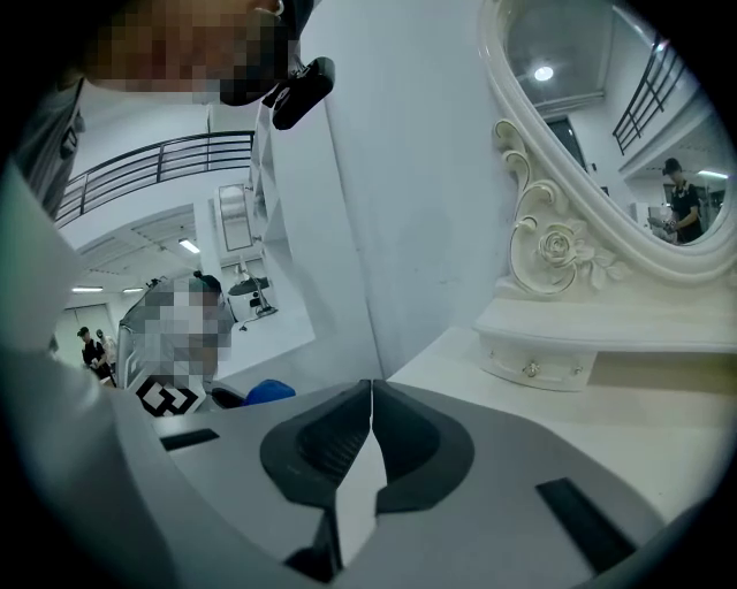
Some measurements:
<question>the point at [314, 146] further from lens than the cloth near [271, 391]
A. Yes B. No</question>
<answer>A.</answer>
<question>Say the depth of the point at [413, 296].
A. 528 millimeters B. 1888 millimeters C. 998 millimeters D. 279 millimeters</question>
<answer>A.</answer>
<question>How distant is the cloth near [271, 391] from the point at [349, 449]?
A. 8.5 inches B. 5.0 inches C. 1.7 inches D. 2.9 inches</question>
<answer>A.</answer>
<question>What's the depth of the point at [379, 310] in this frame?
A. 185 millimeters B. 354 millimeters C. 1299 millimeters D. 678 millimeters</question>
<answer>D.</answer>
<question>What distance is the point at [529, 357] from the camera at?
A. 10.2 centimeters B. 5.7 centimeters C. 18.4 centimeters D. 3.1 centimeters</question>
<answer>C.</answer>
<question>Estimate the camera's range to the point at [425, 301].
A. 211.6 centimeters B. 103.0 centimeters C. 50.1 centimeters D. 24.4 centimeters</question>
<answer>C.</answer>
